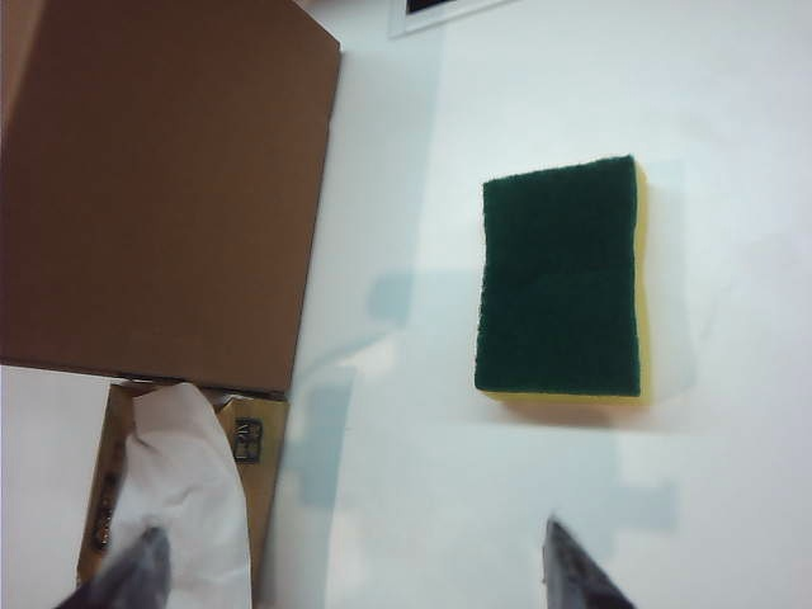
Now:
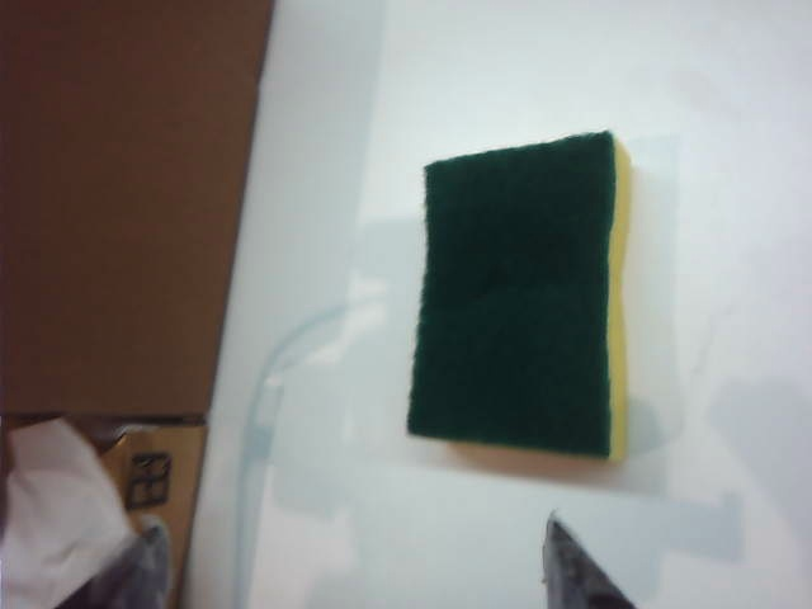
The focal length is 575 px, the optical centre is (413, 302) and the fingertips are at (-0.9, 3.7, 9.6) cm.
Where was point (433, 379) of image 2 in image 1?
[494, 346]
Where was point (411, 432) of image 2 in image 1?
[477, 387]
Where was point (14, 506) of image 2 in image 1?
[131, 461]
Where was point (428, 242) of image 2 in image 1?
[486, 242]
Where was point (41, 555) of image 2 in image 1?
[162, 497]
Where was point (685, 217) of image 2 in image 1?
[691, 221]
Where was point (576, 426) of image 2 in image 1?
[613, 375]
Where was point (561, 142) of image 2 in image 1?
[593, 164]
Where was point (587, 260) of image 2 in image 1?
[617, 251]
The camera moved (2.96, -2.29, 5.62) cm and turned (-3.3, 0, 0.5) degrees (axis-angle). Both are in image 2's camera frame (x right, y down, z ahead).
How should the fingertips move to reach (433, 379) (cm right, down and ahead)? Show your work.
Same point in image 1: (494, 346)
Lens distortion: small
Without the rotation = (494, 346) rotated by (3.3, 0, -0.5) degrees = (494, 312)
Disparity in y = 312 - 379 = -67 px
Pixels from centre = 312 - 302 = 10 px
Depth = (focal length × move down - pixels from centre × move ahead) / disparity = (575 × (-2.29) - 10 × 5.62) / (-67) = (-1316.75 - 56.2) / (-67) = -1372.95 / (-67) = 20.5 cm
Right of the camera = (x - centre x) × depth / focal length = (433 - 413) × 20.5 / 575 = 0.7 cm
Down from the camera = (y - centre y) × depth / focal length = (379 - 302) × 20.5 / 575 = 2.7 cm
Offset = (right, down, depth) - fingertips = (0.7, 2.7, 20.5) - (-0.9, 3.7, 9.6) = (1.6, -1.0, 10.9) cm
Would the fingertips close on that exact spot? no
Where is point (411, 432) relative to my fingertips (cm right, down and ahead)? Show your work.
Same point in image 1: (477, 387)
Lens distortion: small
Without the rotation = (477, 387) rotated by (3.3, 0, -0.5) degrees = (477, 353)
Disparity in y = 353 - 432 = -79 px
Pixels from centre = 353 - 302 = 51 px
Depth = (focal length × move down - pixels from centre × move ahead) / disparity = (575 × (-2.29) - 51 × 5.62) / (-79) = (-1316.75 - 286.62) / (-79) = -1603.37 / (-79) = 20.3 cm
Right of the camera = (x - centre x) × depth / focal length = (411 - 413) × 20.3 / 575 = -0.1 cm
Down from the camera = (y - centre y) × depth / focal length = (432 - 302) × 20.3 / 575 = 4.6 cm
Offset = (right, down, depth) - fingertips = (-0.1, 4.6, 20.3) - (-0.9, 3.7, 9.6) = (0.8, 0.9, 10.7) cm
Would the fingertips close on that exact spot? no
